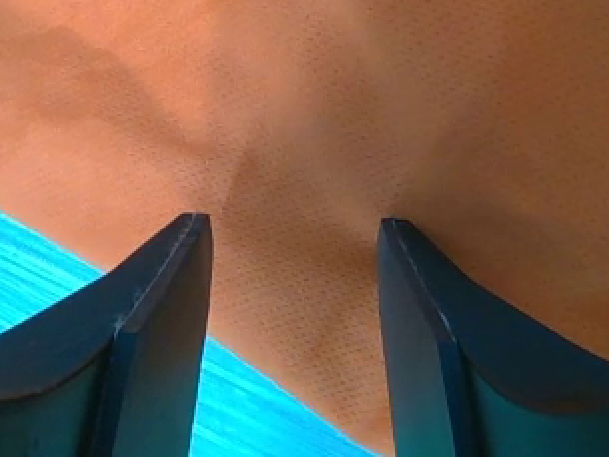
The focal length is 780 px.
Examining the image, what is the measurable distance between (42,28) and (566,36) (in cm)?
11.5

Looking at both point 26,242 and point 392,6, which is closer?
point 392,6

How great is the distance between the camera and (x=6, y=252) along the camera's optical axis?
22.4 cm

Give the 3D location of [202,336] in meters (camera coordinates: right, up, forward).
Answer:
(-0.018, -0.019, 0.142)

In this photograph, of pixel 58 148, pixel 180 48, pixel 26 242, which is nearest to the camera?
pixel 180 48

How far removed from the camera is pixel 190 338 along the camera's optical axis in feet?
0.418

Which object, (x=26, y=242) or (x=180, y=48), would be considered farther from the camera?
(x=26, y=242)

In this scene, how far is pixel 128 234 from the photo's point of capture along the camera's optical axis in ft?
0.598

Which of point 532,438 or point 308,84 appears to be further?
point 308,84

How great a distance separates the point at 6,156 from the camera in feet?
0.630

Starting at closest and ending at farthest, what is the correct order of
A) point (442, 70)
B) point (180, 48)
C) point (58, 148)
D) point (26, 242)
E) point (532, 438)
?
point (532, 438) < point (442, 70) < point (180, 48) < point (58, 148) < point (26, 242)

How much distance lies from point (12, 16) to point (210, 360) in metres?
0.096

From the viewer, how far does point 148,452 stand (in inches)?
3.85

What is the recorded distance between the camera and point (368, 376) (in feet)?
0.553

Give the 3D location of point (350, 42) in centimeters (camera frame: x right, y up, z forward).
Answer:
(0.8, 3.3, 13.7)

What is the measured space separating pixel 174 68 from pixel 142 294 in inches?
2.77

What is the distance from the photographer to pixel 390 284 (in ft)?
0.441

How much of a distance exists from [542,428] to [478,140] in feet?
0.282

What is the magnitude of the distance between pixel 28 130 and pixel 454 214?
0.343 feet

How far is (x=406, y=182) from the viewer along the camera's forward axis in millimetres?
143

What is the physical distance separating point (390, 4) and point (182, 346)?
66mm

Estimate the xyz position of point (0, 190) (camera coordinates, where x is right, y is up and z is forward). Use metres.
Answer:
(-0.077, 0.010, 0.199)

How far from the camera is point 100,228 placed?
0.186 m
